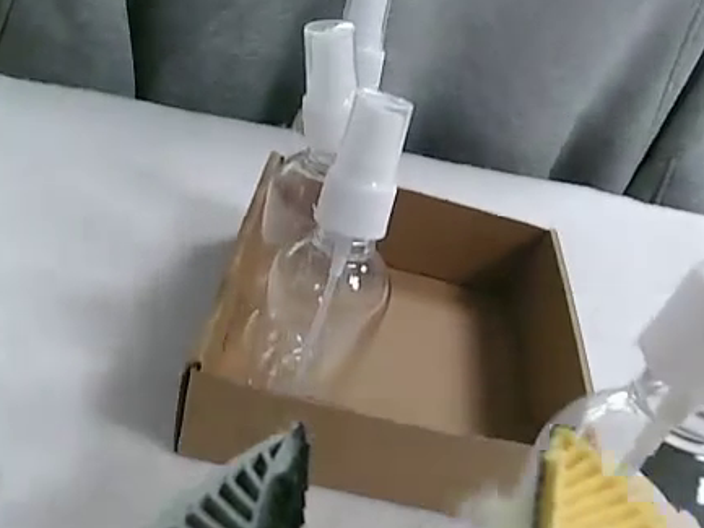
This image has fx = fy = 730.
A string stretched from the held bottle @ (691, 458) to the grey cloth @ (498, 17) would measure 40.9 centimetres.
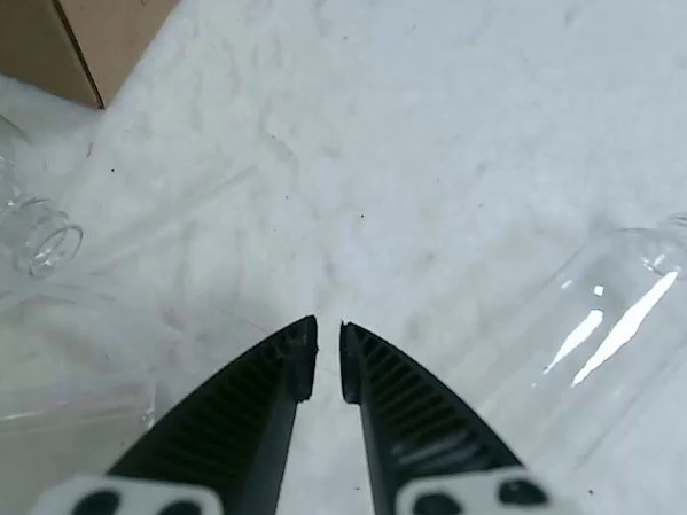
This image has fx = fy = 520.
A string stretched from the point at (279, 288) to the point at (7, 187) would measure 8.9 centimetres.
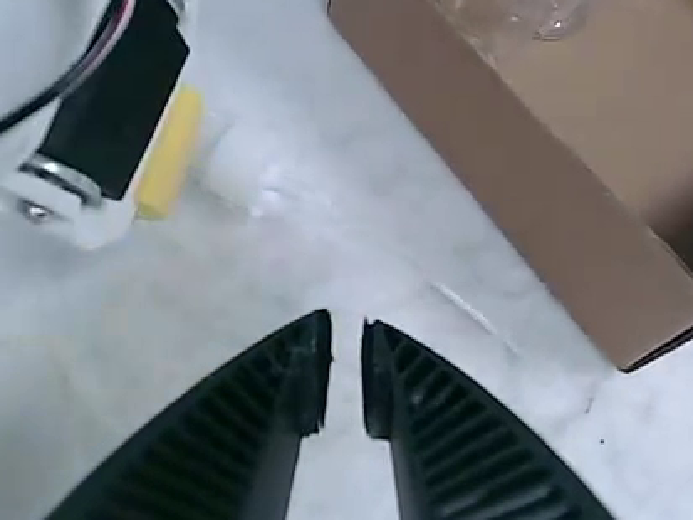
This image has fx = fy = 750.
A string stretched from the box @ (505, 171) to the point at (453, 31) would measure 4.4 centimetres.
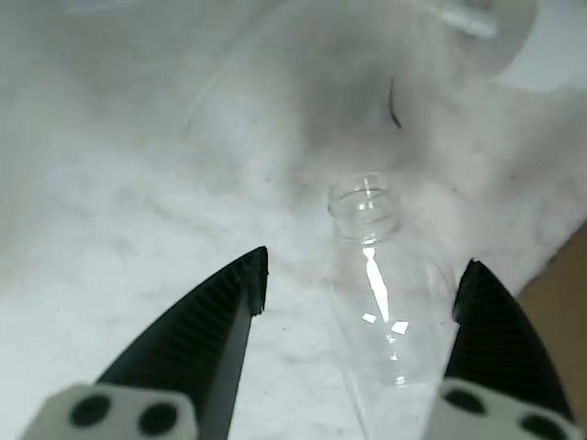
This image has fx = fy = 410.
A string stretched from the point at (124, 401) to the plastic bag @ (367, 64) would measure 10.4 centimetres.
